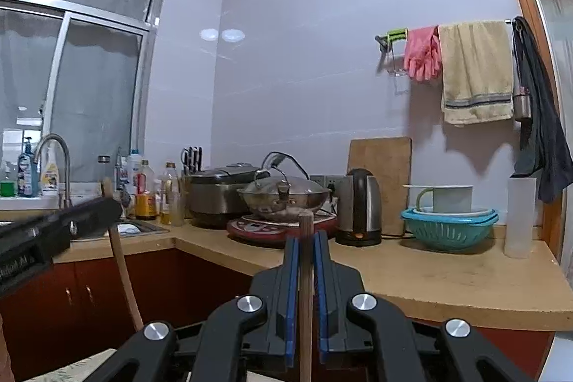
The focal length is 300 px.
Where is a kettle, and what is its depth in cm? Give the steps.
Position in the image: (357, 189)
Edges: (337, 207), (380, 207)
Span in pixels = 380 - 337 = 43 px
Actual span ~ 13.4 cm
Distance = focal length * actual span / span in pixels = 300 * 13.4 / 43 = 93.5 cm
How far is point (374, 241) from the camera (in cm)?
89.6
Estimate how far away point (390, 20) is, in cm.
111.3
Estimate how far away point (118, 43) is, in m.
1.467
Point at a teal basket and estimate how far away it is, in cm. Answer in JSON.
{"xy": [439, 233], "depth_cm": 75.4}
